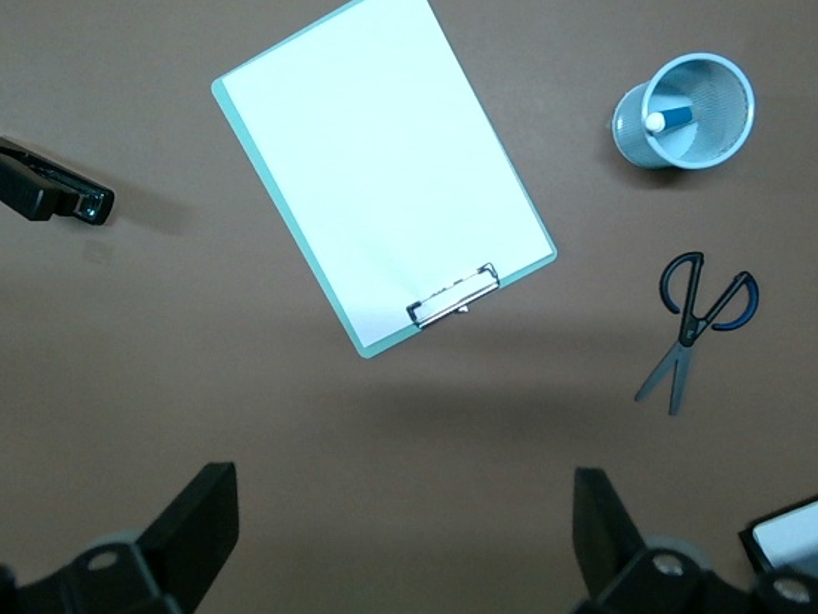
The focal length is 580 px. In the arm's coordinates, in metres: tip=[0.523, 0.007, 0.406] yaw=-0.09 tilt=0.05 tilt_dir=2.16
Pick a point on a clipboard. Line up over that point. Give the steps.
Clipboard: pixel (357, 117)
Spot straight below the gripper: (446, 301)
Error right in the image ~ -0.082 m
Error up in the image ~ 0.179 m
Image right, in the arm's axes = (cos(yaw), sin(yaw)) = (cos(-0.09), sin(-0.09)) = (0.996, -0.090)
Image up, in the arm's axes = (-sin(yaw), cos(yaw)) = (0.090, 0.996)
Move = error right * image right + error up * image up = -0.082 * (0.996, -0.090) + 0.179 * (0.090, 0.996) = (-0.066, 0.186) m
Goal = tip + move = (0.523, 0.007) + (-0.066, 0.186) = (0.457, 0.193) m
Length of the move = sqrt((-0.066)**2 + 0.186**2) = 0.197 m
Lined up before moving (within 0.02 m)? 0.197 >= 0.02, so no
